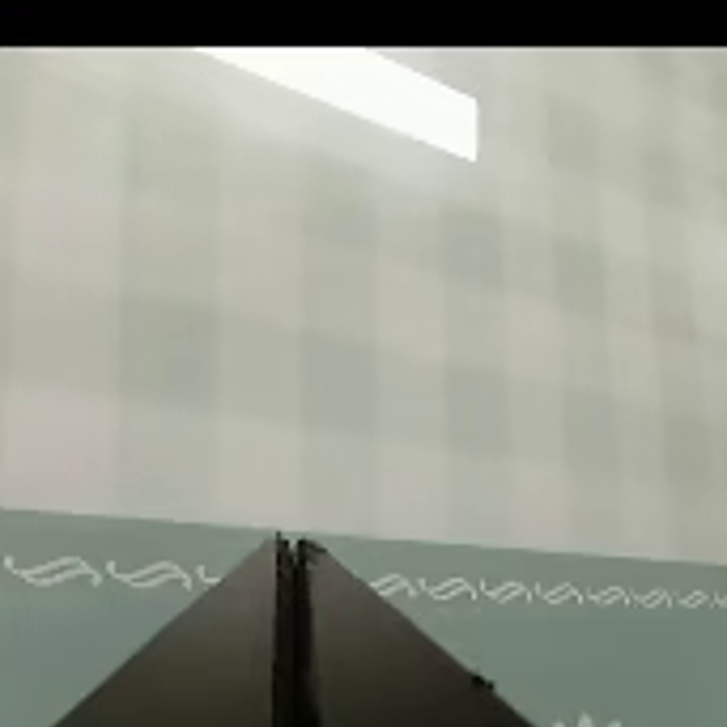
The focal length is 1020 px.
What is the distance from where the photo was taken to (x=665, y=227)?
58.0 cm

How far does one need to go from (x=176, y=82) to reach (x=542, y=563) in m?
0.256

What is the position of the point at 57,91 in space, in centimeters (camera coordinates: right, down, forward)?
(-10.6, -9.5, 35.6)

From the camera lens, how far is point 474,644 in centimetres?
42.1

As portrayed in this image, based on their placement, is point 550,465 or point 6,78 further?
point 550,465

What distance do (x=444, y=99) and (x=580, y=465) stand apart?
0.602ft

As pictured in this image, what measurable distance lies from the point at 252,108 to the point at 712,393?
0.310 m

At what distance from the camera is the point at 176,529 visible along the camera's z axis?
347 millimetres

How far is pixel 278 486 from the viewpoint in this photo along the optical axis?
0.378 meters

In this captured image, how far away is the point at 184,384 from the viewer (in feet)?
1.188

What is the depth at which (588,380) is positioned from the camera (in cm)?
50.7

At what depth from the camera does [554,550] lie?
46.5 cm

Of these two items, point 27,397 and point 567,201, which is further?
point 567,201

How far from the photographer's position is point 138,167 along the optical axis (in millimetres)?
369

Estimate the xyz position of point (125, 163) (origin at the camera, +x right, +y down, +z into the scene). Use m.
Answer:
(-0.085, -0.072, 0.366)

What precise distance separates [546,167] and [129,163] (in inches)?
9.29

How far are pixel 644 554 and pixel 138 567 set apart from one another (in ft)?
0.897

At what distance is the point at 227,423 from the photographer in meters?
0.370

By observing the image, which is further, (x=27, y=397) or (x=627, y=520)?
(x=627, y=520)

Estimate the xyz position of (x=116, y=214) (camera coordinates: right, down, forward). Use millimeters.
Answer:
(-87, -53, 360)

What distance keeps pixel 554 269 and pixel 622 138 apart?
109 millimetres
